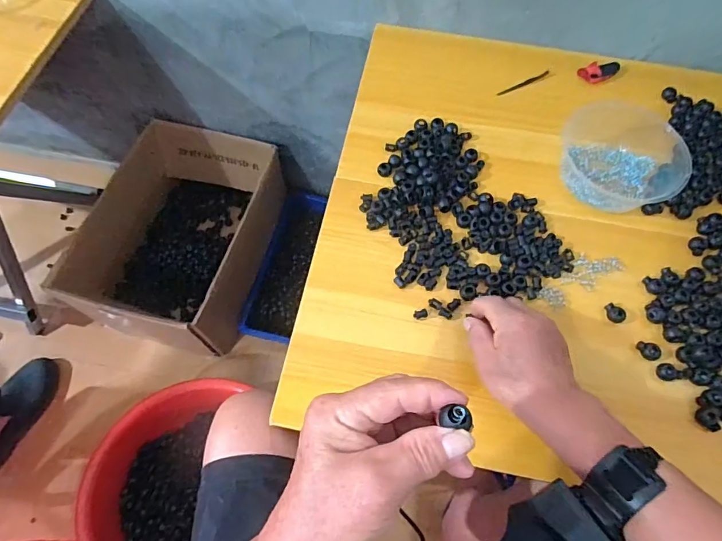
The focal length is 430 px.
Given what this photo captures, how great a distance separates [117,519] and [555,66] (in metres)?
1.00

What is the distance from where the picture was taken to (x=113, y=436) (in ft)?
2.54

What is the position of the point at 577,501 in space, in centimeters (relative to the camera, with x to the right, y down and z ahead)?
(16.0, 17.0, 32.1)

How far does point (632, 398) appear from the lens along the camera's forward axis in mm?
450

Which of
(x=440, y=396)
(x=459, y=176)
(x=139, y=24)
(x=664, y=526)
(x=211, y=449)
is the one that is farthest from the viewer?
(x=139, y=24)

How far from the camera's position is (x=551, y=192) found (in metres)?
0.53

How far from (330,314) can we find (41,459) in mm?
803

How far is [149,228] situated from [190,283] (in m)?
0.17

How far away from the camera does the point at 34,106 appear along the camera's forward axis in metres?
1.04

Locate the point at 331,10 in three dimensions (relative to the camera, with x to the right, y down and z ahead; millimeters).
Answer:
(-45, -393, 656)

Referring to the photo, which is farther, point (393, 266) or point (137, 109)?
point (137, 109)

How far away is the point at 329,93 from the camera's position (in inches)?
31.70

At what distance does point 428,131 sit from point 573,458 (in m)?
0.40

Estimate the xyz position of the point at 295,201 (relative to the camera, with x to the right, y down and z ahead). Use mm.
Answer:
(-153, -162, 1020)

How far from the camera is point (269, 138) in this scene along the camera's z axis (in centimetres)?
96.4

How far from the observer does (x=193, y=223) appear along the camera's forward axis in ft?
3.57

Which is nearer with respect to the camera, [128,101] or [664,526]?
[664,526]

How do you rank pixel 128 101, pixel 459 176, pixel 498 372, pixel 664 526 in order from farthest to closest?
pixel 128 101, pixel 459 176, pixel 498 372, pixel 664 526

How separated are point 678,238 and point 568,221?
122 millimetres

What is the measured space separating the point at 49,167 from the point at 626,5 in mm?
1330

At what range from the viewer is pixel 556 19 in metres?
0.60

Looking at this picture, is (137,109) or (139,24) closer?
(139,24)

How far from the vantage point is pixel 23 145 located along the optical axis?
3.828ft
